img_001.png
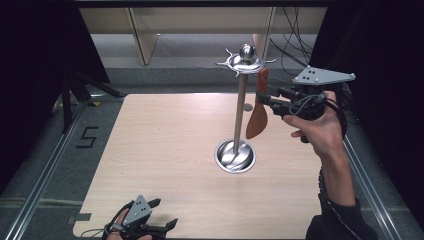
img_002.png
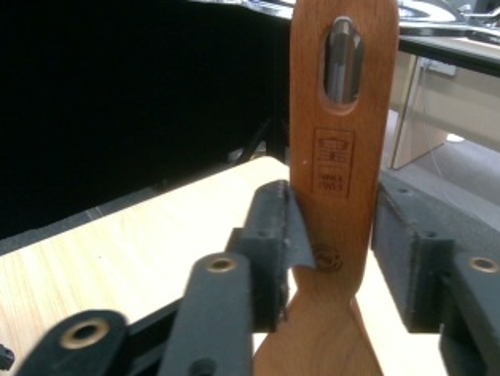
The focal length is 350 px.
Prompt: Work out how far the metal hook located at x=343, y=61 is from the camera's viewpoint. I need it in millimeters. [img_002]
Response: It's about 84 millimetres away.

